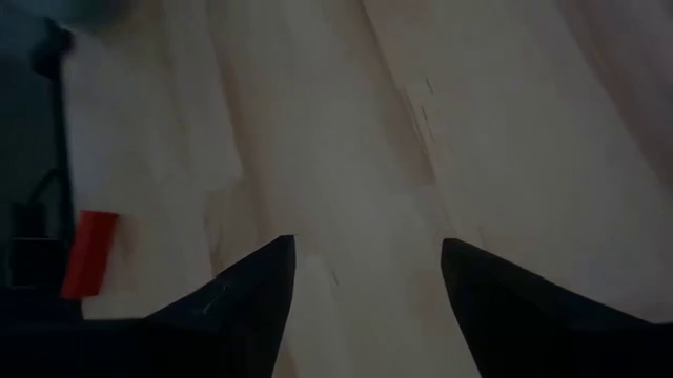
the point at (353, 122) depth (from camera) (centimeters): 25
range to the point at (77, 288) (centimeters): 29
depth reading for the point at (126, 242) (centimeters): 31
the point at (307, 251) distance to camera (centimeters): 25
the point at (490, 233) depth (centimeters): 21
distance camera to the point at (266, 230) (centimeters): 26
